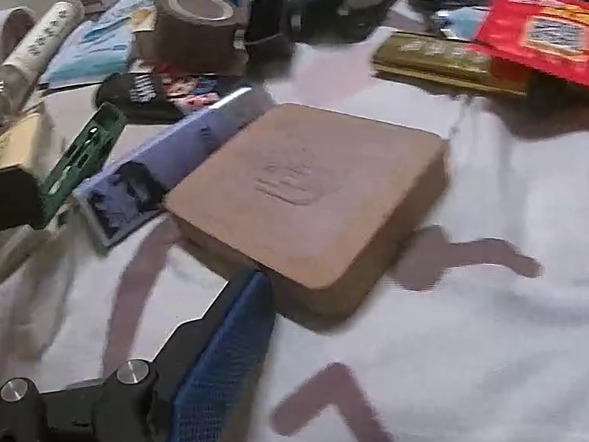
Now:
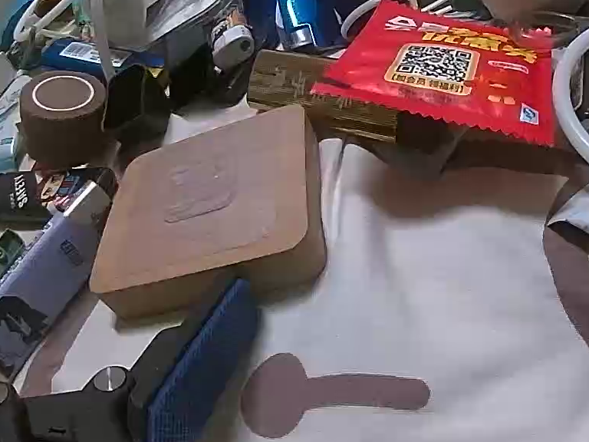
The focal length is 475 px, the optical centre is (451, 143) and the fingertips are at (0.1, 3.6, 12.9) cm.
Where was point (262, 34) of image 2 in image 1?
out of view
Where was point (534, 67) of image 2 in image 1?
out of view
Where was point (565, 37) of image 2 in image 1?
out of view
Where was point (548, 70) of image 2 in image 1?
out of view
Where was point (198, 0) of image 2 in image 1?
out of view
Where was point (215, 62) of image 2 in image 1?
[347, 3]
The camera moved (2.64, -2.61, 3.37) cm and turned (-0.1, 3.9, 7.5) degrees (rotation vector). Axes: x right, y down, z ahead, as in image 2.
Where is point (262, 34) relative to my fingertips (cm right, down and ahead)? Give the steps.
Match in image 1: out of view, so can't triangulate
Estimated depth: about 19.6 cm
Right of the camera: about -8.4 cm
Down from the camera: about -4.9 cm
Offset = (right, down, depth) - fingertips = (-8.4, -4.9, 19.6) - (0.1, 3.6, 12.9) = (-8.5, -8.5, 6.7) cm
Between the fingers? no
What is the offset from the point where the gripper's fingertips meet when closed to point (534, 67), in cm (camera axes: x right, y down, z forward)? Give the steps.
Match in image 1: out of view, so can't triangulate
Estimated depth: about 14.5 cm
Right of the camera = (x - centre x) * depth / focal length = (534 - 451) * 14.5 / 475 = 2.5 cm
Down from the camera = (y - centre y) * depth / focal length = (67 - 143) * 14.5 / 475 = -2.3 cm
Offset = (right, down, depth) - fingertips = (2.5, -2.3, 14.5) - (0.1, 3.6, 12.9) = (2.4, -5.9, 1.6) cm
Between the fingers? no
